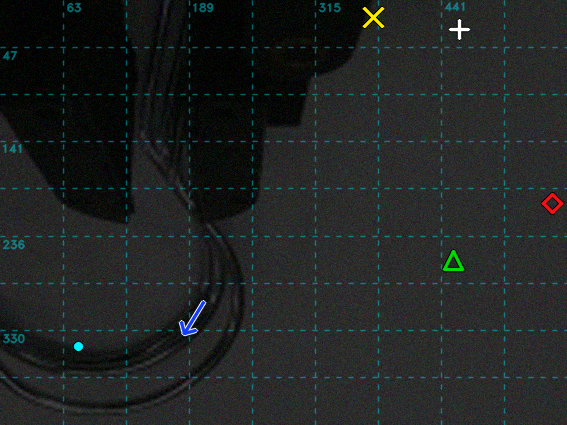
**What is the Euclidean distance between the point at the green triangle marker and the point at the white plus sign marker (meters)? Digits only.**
0.046

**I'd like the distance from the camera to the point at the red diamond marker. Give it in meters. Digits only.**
0.141

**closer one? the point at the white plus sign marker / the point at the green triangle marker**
point at the white plus sign marker

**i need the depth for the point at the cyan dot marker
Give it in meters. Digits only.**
0.134

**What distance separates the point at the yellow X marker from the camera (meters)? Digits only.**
0.117

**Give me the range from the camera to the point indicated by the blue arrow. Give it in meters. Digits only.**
0.137

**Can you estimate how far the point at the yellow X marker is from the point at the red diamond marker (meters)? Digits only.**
0.054

